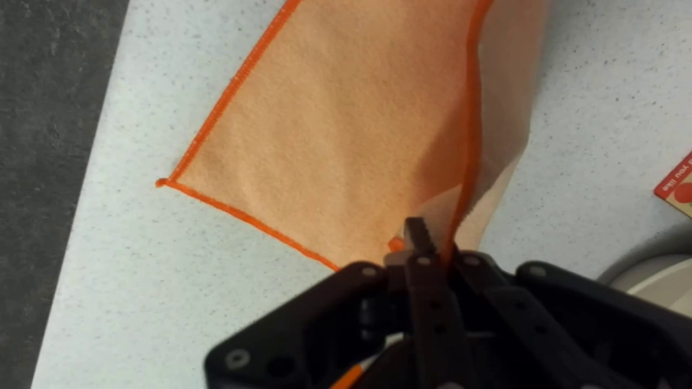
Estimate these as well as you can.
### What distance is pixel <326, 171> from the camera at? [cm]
26.2 cm

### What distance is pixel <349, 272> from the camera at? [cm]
12.0 cm

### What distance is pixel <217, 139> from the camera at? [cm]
24.0 cm

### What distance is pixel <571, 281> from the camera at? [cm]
11.4 cm

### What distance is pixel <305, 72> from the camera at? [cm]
22.5 cm

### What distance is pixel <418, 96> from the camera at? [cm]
24.1 cm

